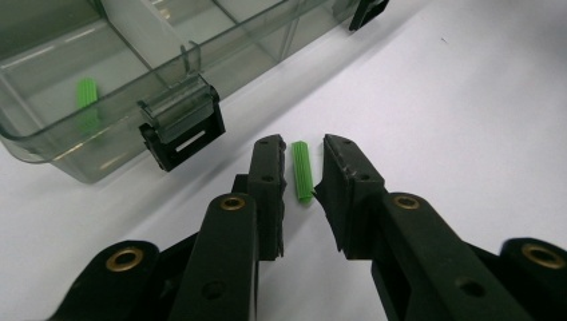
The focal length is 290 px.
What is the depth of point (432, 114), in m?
0.151
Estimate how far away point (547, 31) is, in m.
0.202
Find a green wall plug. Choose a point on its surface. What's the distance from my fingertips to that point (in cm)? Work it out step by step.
Where the fingertips would meet: pixel (308, 179), depth ≈ 11.4 cm
Green wall plug: pixel (302, 171), depth ≈ 12.0 cm
Forward = object depth − fingertip depth = 12.0 − 11.4 = 0.6 cm
Right of the fingertips ≈ -0.2 cm
Down from the fingertips ≈ -0.3 cm
Straight-line distance = √(forward² + right² + down²) = √(0.6² + (-0.2)² + (-0.3)²) = 0.7 cm
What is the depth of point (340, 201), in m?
0.083
